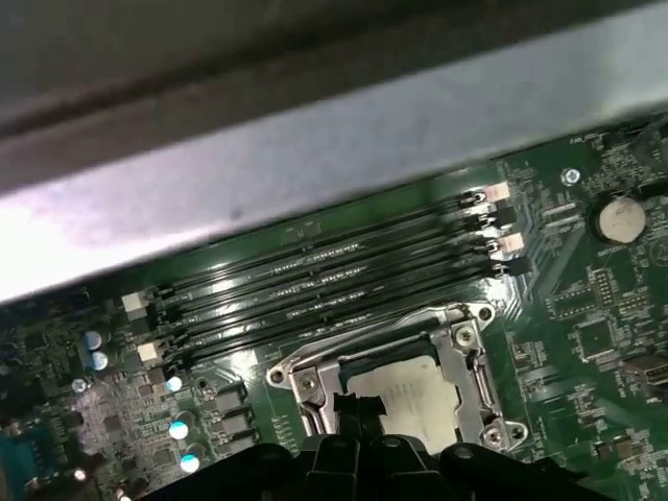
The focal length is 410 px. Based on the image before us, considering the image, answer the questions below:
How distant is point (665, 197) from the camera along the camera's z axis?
182 mm

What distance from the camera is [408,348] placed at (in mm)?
176

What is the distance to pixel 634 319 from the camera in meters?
0.184

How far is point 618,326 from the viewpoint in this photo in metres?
0.184

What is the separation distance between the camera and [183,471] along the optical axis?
0.597 feet

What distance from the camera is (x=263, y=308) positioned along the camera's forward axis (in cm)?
17.8

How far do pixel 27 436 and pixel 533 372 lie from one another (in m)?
0.223

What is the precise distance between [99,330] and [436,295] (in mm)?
146

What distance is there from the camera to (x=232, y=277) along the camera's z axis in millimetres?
178

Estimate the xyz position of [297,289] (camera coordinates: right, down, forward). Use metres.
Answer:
(-0.016, 0.015, 0.179)

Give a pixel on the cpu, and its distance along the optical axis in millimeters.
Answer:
(412, 391), 175 millimeters

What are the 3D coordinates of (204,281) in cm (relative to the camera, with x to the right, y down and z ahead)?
(-5.6, 1.1, 17.7)

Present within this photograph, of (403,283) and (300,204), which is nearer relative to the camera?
(300,204)

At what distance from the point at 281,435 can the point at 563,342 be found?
0.133m

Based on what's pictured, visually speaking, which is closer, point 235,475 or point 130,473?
point 235,475

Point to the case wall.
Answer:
[314,157]

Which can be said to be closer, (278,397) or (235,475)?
(235,475)

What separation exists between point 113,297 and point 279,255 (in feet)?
0.246

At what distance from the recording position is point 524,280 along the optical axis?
0.182 m
